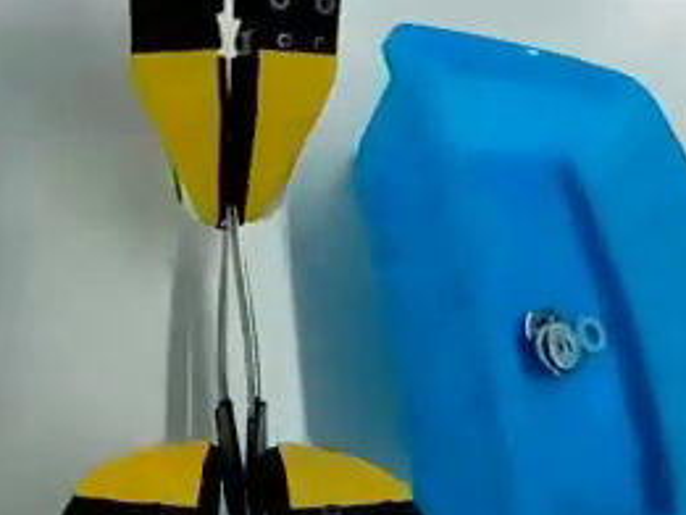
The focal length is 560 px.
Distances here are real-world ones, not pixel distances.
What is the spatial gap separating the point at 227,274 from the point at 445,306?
62 mm

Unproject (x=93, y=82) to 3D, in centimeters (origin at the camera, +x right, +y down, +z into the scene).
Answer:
(-8.8, -6.2, 17.7)

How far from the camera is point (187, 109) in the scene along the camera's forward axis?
0.125m

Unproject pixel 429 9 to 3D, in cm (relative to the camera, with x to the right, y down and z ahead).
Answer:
(4.9, -12.7, 26.8)

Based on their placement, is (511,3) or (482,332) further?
(511,3)

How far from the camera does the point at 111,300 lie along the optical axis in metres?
0.143

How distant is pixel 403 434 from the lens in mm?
154

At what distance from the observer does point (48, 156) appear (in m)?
0.157

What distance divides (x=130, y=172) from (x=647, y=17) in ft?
1.413

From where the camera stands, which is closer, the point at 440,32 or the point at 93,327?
the point at 93,327

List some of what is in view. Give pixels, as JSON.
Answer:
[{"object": "tweezers", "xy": [237, 316]}]

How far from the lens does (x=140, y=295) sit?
0.482 feet

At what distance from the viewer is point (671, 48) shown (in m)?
0.369

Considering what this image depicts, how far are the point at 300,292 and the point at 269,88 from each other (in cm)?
6.2

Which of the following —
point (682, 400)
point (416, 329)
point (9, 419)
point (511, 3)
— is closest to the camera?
point (9, 419)

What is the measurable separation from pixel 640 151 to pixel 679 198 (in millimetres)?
28

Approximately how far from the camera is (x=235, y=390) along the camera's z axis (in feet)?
0.472

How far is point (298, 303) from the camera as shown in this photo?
163 mm
